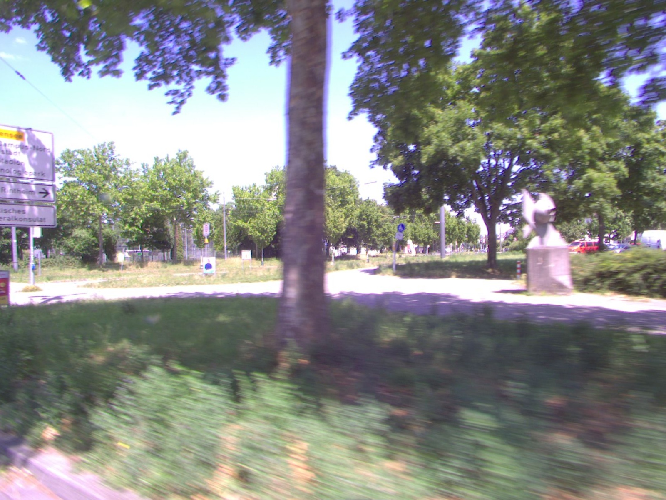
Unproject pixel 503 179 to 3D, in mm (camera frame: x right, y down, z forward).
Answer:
(11619, -4637, 27305)

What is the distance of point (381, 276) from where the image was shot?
22.6 m

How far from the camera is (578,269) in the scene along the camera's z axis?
13.5 m

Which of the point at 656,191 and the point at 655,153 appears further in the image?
the point at 656,191

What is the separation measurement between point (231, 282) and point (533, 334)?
1728 centimetres

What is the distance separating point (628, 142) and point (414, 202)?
2164 centimetres

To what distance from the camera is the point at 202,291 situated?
56.8 ft

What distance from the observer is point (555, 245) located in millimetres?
12698

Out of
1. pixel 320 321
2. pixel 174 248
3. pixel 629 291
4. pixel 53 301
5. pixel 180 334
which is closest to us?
pixel 320 321

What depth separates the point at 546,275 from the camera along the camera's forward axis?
1223 cm

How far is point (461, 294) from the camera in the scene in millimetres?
13696

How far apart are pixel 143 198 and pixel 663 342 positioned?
54284 mm

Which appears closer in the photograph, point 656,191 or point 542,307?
point 542,307

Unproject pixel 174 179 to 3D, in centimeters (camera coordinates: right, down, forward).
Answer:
(-1852, -790, 4933)

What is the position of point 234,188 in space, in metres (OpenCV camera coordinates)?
(-13.95, -8.36, 59.60)

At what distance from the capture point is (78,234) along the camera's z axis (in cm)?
5446

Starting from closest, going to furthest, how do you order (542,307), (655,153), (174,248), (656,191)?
(542,307), (655,153), (656,191), (174,248)

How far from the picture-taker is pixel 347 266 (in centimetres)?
3225

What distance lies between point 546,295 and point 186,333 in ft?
34.1

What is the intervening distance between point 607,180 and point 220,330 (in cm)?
1835

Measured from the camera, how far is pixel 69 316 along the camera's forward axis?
990 cm

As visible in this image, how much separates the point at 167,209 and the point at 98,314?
41986mm

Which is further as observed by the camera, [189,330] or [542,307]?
[542,307]
